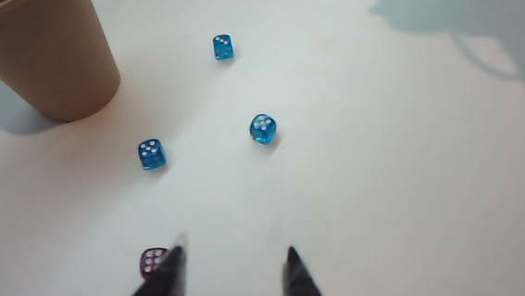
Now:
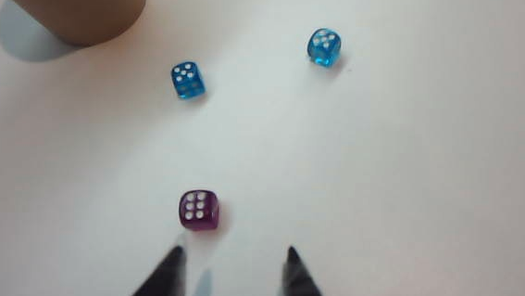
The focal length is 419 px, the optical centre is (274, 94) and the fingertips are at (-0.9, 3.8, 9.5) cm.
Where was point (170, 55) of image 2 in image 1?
[138, 131]
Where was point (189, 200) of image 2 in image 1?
[149, 256]
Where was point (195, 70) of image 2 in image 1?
[158, 147]
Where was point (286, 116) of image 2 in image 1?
[231, 185]
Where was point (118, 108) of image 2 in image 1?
[92, 176]
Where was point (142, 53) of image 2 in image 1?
[114, 129]
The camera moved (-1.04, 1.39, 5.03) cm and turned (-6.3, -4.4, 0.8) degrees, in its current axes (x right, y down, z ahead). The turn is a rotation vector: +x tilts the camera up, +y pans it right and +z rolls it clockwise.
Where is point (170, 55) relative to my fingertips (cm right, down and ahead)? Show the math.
Match in image 1: (138, 131)
Lens distortion: small
Without the rotation = (138, 131) rotated by (6.3, 4.4, -0.8) degrees = (173, 86)
Disparity in y = 86 - 55 = 31 px
Pixels from centre = 86 - 94 = -8 px
Depth = (focal length * move down - pixels from centre * move ahead) / disparity = (419 * 1.39 - (-8) * 5.03) / 31 = (582.41 - (-40.24)) / 31 = 622.65 / 31 = 20.1 cm
Right of the camera = (x - centre x) * depth / focal length = (170 - 274) * 20.1 / 419 = -5.0 cm
Down from the camera = (y - centre y) * depth / focal length = (55 - 94) * 20.1 / 419 = -1.9 cm
Offset = (right, down, depth) - fingertips = (-5.0, -1.9, 20.1) - (-0.9, 3.8, 9.5) = (-4.1, -5.7, 10.6) cm
Is that point where the fingertips would close? no
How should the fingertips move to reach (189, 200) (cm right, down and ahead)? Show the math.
Match in image 1: (149, 256)
Lens distortion: small
Without the rotation = (149, 256) rotated by (6.3, 4.4, -0.8) degrees = (189, 204)
Disparity in y = 204 - 200 = 4 px, too small to triangulate
Depth: about 15.1 cm
Right of the camera = (x - centre x) * depth / focal length = (189 - 274) * 15.1 / 419 = -3.1 cm
Down from the camera = (y - centre y) * depth / focal length = (200 - 94) * 15.1 / 419 = 3.8 cm
Offset = (right, down, depth) - fingertips = (-3.1, 3.8, 15.1) - (-0.9, 3.8, 9.5) = (-2.2, 0.0, 5.6) cm
Is that point where the fingertips would close? no
